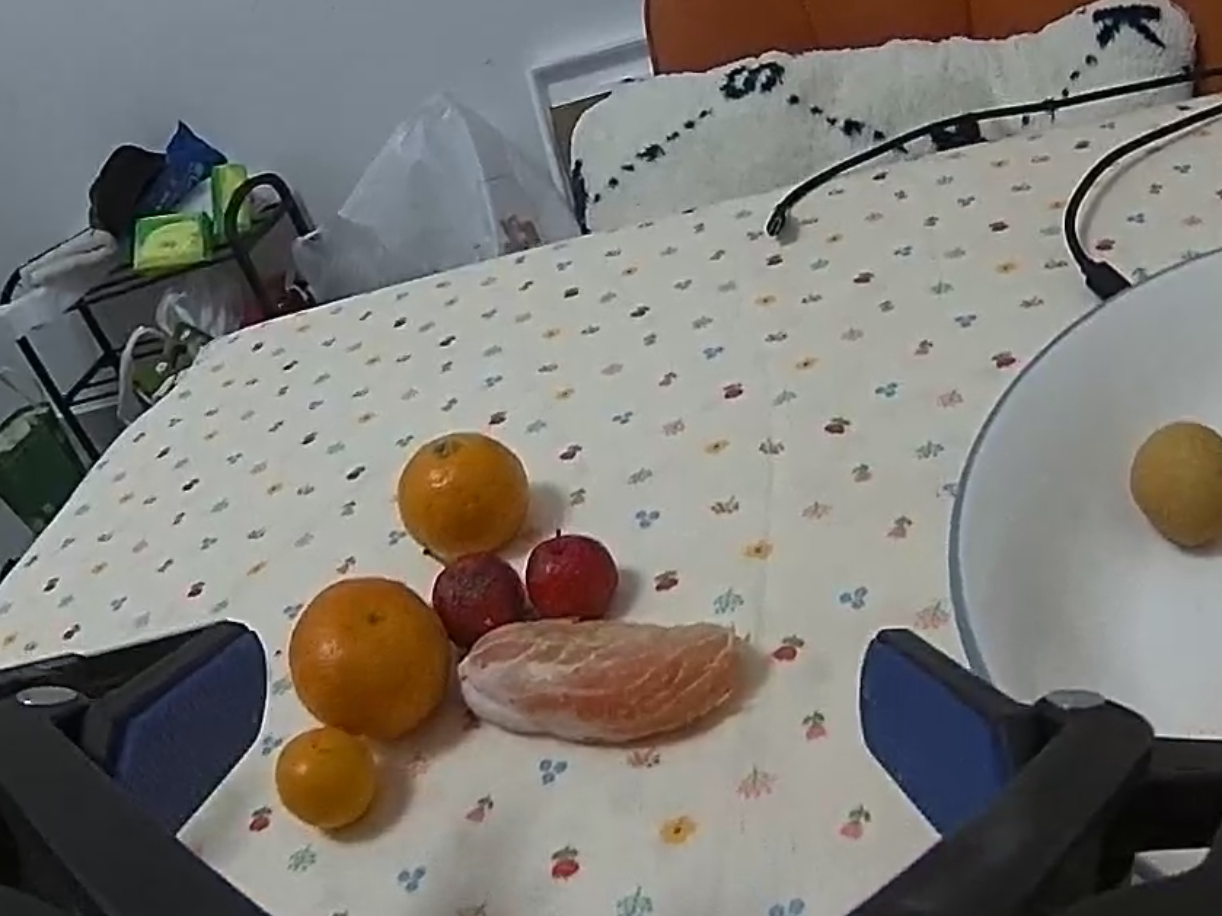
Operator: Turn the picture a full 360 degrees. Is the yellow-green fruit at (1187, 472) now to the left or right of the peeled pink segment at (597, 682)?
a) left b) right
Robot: b
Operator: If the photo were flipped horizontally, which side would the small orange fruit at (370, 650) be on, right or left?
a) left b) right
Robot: b
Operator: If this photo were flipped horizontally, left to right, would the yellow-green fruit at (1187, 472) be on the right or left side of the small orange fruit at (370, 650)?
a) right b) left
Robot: b
